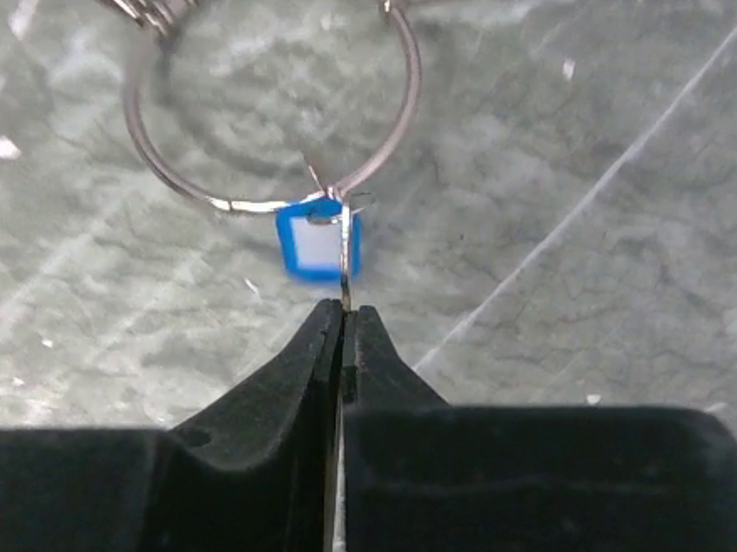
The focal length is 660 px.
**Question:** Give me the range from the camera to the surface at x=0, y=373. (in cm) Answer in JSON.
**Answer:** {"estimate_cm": 20.2}

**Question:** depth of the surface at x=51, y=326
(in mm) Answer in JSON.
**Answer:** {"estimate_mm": 202}

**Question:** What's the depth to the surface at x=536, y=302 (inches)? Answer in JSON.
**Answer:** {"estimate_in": 8.5}

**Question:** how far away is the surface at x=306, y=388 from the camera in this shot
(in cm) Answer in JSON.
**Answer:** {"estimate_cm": 9.4}

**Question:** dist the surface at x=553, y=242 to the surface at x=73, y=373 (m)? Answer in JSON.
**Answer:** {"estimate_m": 0.156}

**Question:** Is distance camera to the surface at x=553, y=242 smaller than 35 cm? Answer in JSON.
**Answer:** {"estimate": true}

